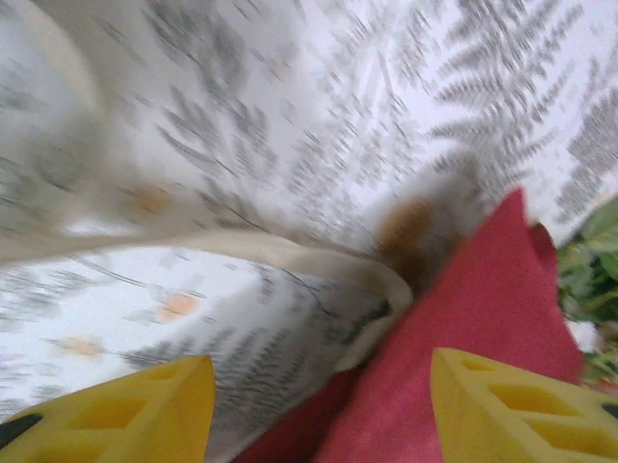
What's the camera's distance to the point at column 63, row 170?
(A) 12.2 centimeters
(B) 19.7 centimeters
(A) 12.2 centimeters
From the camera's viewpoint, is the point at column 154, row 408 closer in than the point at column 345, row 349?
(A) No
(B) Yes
(B) Yes
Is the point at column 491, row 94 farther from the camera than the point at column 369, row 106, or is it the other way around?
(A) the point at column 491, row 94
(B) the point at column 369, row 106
(A) the point at column 491, row 94
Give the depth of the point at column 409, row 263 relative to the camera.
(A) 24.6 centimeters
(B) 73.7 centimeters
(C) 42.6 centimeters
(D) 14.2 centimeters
(A) 24.6 centimeters
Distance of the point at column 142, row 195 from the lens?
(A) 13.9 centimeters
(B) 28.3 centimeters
(A) 13.9 centimeters
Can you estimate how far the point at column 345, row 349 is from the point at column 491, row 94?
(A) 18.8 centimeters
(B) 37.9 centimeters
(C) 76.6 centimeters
(A) 18.8 centimeters
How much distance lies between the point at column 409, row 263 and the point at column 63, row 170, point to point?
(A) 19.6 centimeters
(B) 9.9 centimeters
(A) 19.6 centimeters
